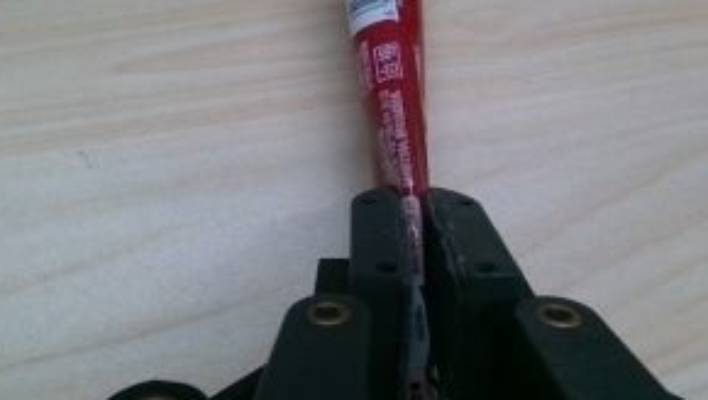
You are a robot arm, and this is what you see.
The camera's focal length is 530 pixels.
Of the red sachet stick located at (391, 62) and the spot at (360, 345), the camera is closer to the spot at (360, 345).
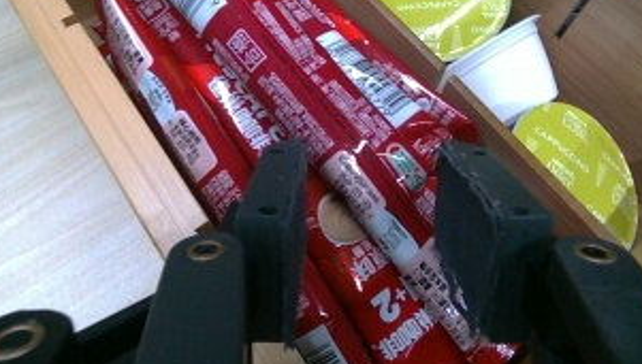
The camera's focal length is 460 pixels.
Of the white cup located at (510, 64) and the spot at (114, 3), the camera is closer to the spot at (114, 3).
